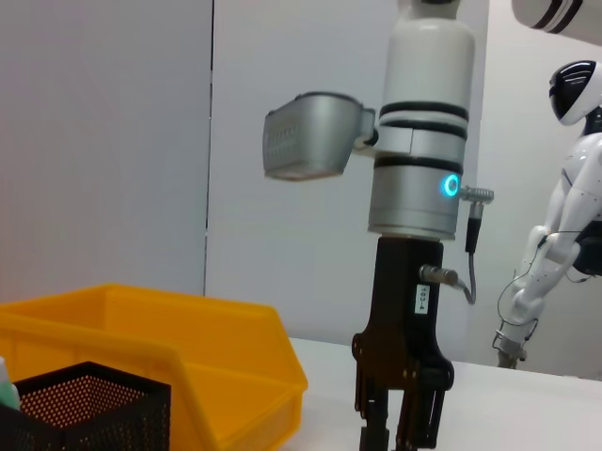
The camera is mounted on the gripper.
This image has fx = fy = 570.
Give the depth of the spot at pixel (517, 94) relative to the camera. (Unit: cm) Approximately 249.2 centimetres.
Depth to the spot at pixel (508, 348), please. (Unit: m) It's roughly 1.991 metres from the lens.
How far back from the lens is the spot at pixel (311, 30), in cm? The spot at pixel (311, 30) sits about 84.5 centimetres away.
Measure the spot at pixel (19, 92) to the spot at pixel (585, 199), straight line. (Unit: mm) Best guess: 1719 millimetres.
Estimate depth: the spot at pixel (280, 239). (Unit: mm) The spot at pixel (280, 239) sits about 882 millimetres away.
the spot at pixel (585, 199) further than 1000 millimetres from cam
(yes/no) Yes
